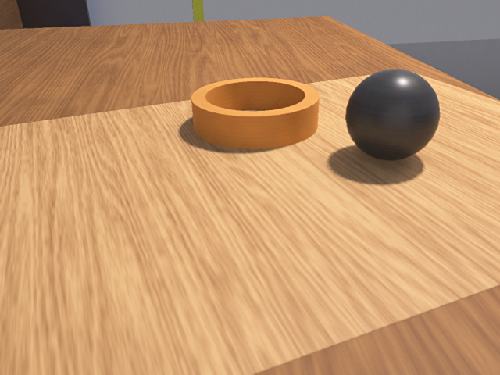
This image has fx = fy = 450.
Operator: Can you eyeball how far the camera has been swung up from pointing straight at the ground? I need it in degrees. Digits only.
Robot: 61
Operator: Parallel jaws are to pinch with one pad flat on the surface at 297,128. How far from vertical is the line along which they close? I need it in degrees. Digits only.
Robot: 90
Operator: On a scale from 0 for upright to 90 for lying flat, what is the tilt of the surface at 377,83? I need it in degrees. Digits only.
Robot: 54
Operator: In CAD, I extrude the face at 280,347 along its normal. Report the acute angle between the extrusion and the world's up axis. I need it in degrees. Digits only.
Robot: 0
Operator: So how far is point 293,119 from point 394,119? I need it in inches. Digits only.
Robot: 2.9
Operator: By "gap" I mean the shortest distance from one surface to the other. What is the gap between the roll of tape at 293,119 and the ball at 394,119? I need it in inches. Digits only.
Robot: 1.2
